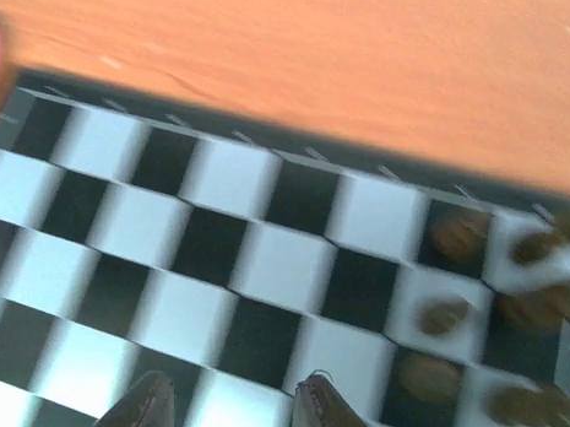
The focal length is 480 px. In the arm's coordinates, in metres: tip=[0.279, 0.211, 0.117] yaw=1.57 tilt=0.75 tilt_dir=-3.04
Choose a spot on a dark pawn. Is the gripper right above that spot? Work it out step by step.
Dark pawn: at (459, 237)
Where the gripper would land: (260, 389)
Error right in the image ≈ 0.075 m
Error up in the image ≈ 0.055 m
Image right, in the arm's axes = (cos(yaw), sin(yaw)) = (cos(1.57), sin(1.57)) = (0.001, 1.000)
Image up, in the arm's axes = (-sin(yaw), cos(yaw)) = (-1.000, 0.001)
Move = error right × image right + error up × image up = 0.075 × (0.001, 1.000) + 0.055 × (-1.000, 0.001) = (-0.055, 0.075) m
Goal = tip + move = (0.279, 0.211) + (-0.055, 0.075) = (0.224, 0.286) m
Distance to move = √((-0.055)² + 0.075²) = 0.093 m
Lined up (within 0.02 m)? 0.093 ≥ 0.02, so no
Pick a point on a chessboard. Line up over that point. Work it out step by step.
Chessboard: at (131, 232)
Where the gripper would land: (260, 389)
Error right in the image ≈ -0.055 m
Error up in the image ≈ 0.064 m
Image right, in the arm's axes = (cos(yaw), sin(yaw)) = (cos(1.57), sin(1.57)) = (0.001, 1.000)
Image up, in the arm's axes = (-sin(yaw), cos(yaw)) = (-1.000, 0.001)
Move = error right × image right + error up × image up = -0.055 × (0.001, 1.000) + 0.064 × (-1.000, 0.001) = (-0.064, -0.055) m
Goal = tip + move = (0.279, 0.211) + (-0.064, -0.055) = (0.215, 0.156) m
Distance to move = √((-0.064)² + (-0.055)²) = 0.084 m
Already lined up (within 0.02 m)? 0.084 ≥ 0.02, so no
